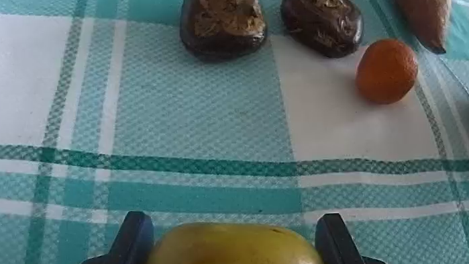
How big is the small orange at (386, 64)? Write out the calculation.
Real span ≈ 3.2 cm
Endpoints: (386, 38), (386, 105)
Apparent span = 105 - 38 = 67 px
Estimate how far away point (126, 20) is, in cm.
19.7
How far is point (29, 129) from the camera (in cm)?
15.0
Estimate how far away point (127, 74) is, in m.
0.177
